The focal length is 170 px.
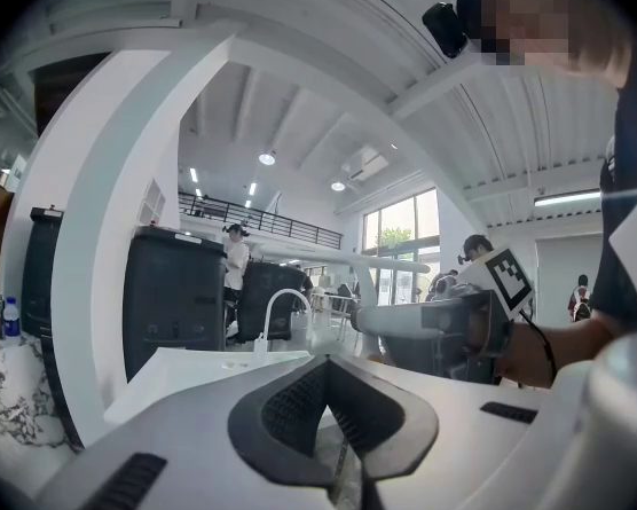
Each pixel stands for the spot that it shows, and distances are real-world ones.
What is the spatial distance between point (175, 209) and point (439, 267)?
6.323 meters

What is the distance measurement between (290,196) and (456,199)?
5.474 metres

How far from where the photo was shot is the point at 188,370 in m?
0.472

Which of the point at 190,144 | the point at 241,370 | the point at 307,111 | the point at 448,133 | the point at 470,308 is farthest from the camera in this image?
the point at 190,144

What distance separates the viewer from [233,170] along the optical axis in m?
5.538

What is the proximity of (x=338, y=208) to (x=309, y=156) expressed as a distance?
2.379 m

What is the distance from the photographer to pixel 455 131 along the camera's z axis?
1314mm

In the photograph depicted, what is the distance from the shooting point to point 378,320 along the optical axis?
0.148 meters

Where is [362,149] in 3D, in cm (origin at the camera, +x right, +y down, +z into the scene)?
(130.1, -319.4, 471.4)

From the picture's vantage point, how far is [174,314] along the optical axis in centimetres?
68.6

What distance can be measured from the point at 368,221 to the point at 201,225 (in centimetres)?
573.1

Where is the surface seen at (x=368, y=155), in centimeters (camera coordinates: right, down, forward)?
(149.1, -305.9, 479.2)

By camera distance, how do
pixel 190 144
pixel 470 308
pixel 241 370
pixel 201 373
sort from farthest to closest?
pixel 190 144
pixel 241 370
pixel 201 373
pixel 470 308

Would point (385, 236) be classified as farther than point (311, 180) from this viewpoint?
No

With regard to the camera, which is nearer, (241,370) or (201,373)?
(201,373)

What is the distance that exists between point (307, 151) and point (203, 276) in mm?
5851

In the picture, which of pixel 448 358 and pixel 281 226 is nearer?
pixel 448 358

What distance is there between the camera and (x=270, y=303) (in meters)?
0.698

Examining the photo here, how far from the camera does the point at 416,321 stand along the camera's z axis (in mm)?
128

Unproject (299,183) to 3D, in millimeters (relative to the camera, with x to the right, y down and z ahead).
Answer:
(-736, -2755, 6460)

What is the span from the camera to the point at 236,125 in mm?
4617

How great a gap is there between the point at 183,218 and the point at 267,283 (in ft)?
14.891

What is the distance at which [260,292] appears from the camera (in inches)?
48.35
